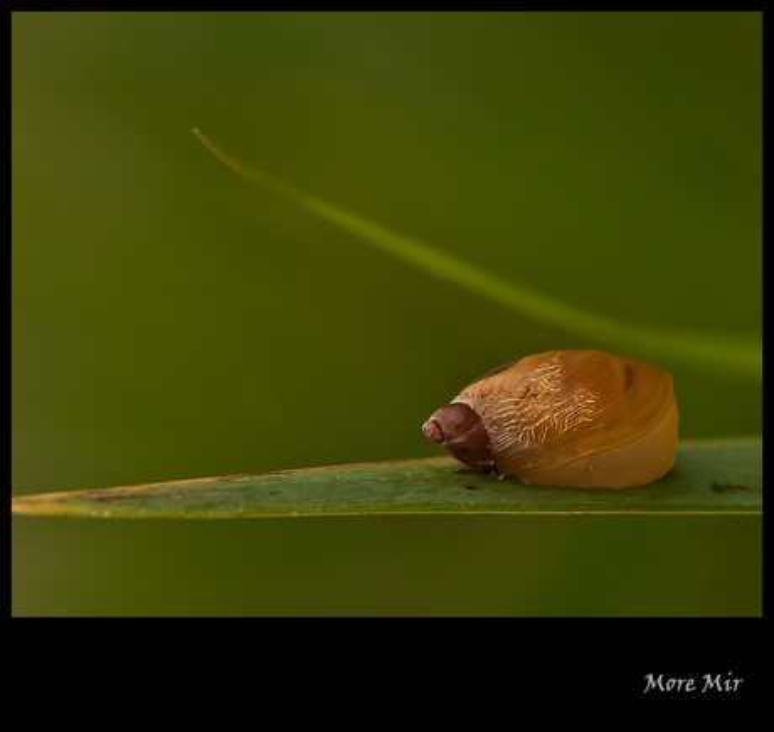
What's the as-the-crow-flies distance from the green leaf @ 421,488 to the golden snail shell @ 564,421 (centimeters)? Just about 1.0 cm.
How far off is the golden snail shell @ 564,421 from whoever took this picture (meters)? 0.040 m, roughly.
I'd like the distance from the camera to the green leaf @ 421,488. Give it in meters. 0.035 m or so.
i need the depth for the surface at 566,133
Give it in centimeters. 4.3 cm.
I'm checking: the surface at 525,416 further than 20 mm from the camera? yes
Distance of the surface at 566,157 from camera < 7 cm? yes
